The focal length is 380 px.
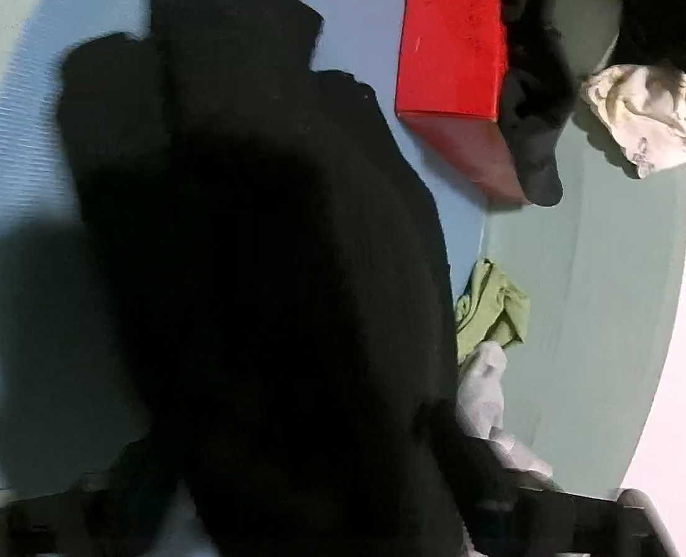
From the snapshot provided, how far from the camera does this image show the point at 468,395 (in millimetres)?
482

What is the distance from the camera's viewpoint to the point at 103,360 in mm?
138

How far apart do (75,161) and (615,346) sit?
75.3 cm

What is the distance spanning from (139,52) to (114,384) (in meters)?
0.144

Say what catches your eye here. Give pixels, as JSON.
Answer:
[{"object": "black garment", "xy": [269, 280]}]

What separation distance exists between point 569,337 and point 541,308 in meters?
0.078

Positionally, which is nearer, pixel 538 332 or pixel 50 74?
pixel 50 74

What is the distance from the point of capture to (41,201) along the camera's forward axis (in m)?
0.107

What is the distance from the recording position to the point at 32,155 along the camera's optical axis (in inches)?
3.92

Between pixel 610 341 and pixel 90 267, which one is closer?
pixel 90 267

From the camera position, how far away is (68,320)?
12.3 cm

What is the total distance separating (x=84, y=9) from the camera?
9.7 cm

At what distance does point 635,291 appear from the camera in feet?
1.758

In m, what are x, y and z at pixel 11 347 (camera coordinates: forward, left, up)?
(0.101, 0.124, -0.025)

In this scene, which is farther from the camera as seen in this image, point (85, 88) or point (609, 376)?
point (609, 376)

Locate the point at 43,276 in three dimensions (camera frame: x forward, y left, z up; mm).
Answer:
(112, 113, 2)

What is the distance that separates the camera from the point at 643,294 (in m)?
0.530

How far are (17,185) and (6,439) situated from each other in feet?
0.331
